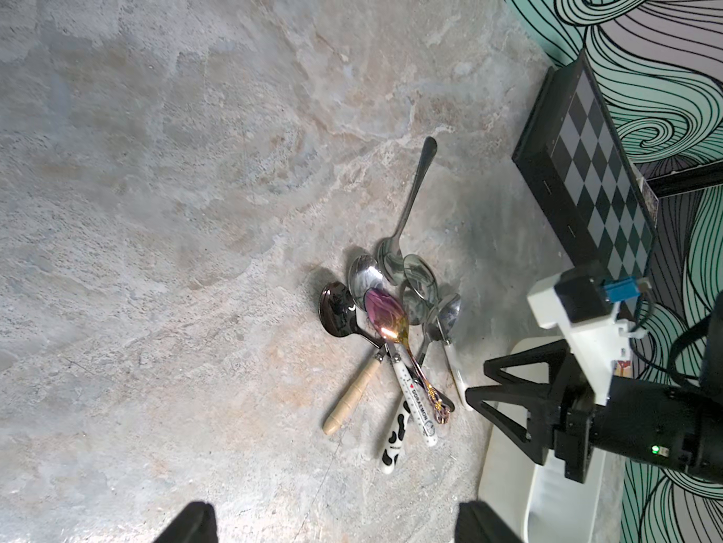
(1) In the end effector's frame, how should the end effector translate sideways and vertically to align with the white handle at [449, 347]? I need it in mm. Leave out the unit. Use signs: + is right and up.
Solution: (+121, -107)
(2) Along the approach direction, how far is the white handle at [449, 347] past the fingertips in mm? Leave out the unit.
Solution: 261
